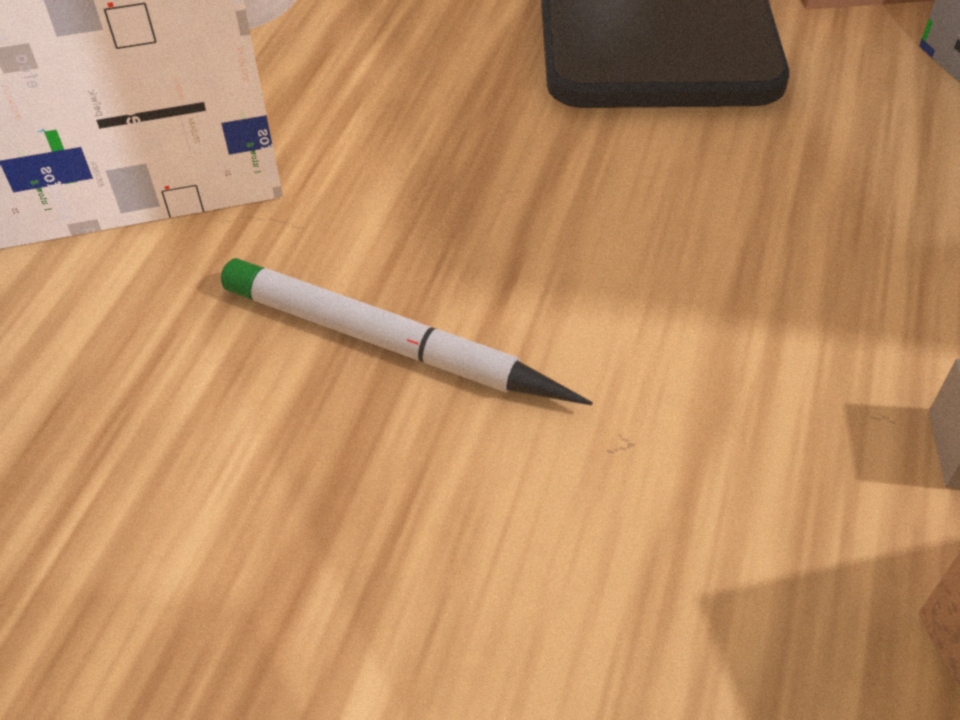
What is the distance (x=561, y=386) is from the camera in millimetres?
236

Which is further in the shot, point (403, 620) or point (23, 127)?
point (23, 127)

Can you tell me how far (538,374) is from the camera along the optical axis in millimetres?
237

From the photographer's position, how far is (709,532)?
21.9 cm

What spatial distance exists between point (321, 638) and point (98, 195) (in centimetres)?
12.9

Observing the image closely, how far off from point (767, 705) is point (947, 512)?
2.33 inches

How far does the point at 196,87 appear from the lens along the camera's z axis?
0.823 feet

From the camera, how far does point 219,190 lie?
0.275m

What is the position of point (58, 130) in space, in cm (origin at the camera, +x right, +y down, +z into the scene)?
(-9.7, -5.3, 25.0)

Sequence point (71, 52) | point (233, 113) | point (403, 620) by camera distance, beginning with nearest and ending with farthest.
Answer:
point (403, 620)
point (71, 52)
point (233, 113)

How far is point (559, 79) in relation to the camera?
301 millimetres

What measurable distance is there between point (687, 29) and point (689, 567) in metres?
0.171

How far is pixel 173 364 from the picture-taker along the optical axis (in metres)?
0.248

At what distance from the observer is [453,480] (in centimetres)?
22.8

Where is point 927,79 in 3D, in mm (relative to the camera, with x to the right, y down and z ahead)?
(129, -81, 312)

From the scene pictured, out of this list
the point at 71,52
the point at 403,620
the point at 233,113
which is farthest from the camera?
the point at 233,113

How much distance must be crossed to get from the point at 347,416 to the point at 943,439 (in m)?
0.127

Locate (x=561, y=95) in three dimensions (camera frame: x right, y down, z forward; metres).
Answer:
(0.023, -0.074, 0.303)

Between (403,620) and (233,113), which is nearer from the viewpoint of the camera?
(403,620)

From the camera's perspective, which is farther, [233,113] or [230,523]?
[233,113]

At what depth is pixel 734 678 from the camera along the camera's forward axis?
0.200 metres

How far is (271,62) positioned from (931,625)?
23.3 cm

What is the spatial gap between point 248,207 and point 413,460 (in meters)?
0.091
